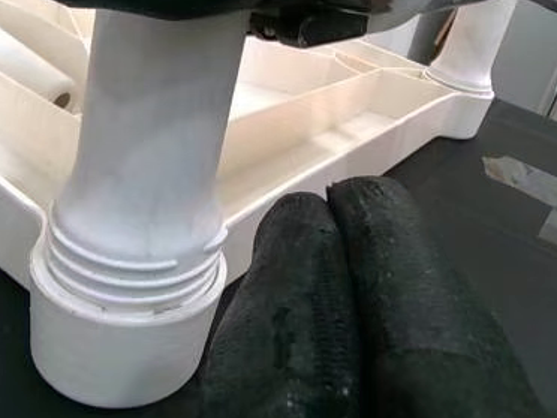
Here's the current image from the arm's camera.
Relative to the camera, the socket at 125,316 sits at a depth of one hundred sixty-four millimetres.
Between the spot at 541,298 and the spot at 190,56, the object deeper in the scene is the spot at 541,298.
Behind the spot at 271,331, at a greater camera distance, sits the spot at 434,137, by three hundred ninety-two millimetres.
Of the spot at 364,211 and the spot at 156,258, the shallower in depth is the spot at 364,211.
